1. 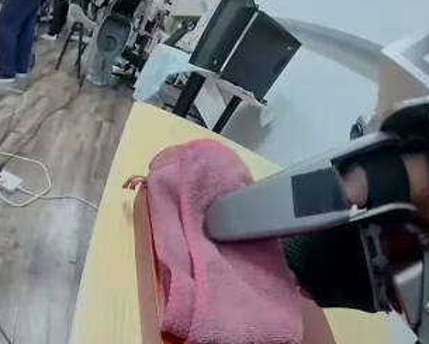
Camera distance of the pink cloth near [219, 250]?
It's about 11.0 cm away.
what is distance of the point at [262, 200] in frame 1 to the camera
I'd say 10.4 cm.
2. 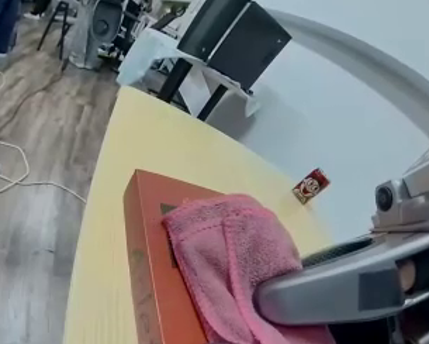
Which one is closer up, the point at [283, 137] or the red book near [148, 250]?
the red book near [148, 250]
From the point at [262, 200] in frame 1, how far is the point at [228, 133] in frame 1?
My estimate is 222.1 cm.
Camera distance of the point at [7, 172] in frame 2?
Roughly 79.0 cm from the viewpoint.
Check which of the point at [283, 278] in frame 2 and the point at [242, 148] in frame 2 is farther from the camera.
I think the point at [242, 148] in frame 2.
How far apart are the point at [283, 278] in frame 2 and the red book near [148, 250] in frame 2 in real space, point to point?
Approximately 7.8 cm.
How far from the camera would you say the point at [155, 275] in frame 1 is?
I'd say 10.7 cm.
